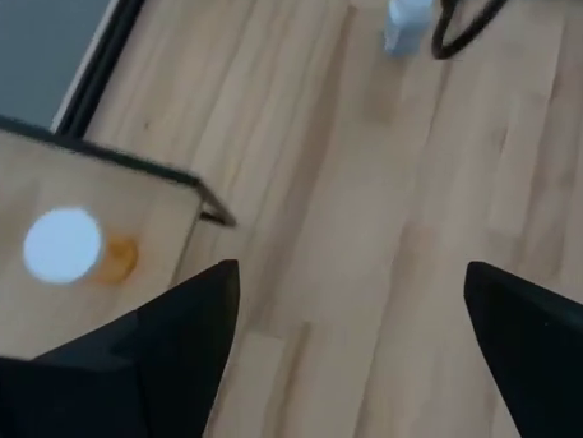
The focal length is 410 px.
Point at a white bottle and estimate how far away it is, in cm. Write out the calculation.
Location: (410, 18)
Edges: (388, 14), (431, 20)
Size in the image = sqrt((431 - 388)^2 + (20 - 14)^2) = 43 px
Physical size: about 4.8 cm
Depth = focal length * physical size / size in the image = 410 * 4.8 / 43 = 45.8 cm
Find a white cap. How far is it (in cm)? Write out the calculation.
Location: (63, 239)
Edges: (33, 275), (91, 217)
Size in the image = sqrt((91 - 33)^2 + (275 - 217)^2) = 82 px
Physical size: about 4.5 cm
Depth = focal length * physical size / size in the image = 410 * 4.5 / 82 = 22.5 cm
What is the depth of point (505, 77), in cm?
52.0
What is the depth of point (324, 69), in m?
0.511
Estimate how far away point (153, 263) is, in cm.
30.5
